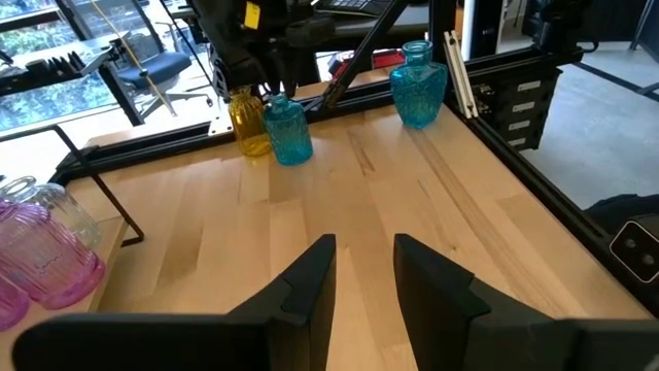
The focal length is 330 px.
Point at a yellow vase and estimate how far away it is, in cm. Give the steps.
Location: (249, 123)
Opposite edges: (240, 88), (257, 156)
Apparent size = sqrt((257 - 240)**2 + (156 - 88)**2) = 70 px
Actual size ~ 11.2 cm
Distance = focal length * actual size / apparent size = 330 * 11.2 / 70 = 52.8 cm
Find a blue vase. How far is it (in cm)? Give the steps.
Location: (286, 130)
Opposite edges: (278, 94), (295, 164)
Apparent size = sqrt((295 - 278)**2 + (164 - 94)**2) = 72 px
Actual size ~ 10.9 cm
Distance = focal length * actual size / apparent size = 330 * 10.9 / 72 = 50.0 cm
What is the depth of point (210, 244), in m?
0.429
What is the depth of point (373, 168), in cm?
49.3
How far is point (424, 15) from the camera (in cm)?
77.9
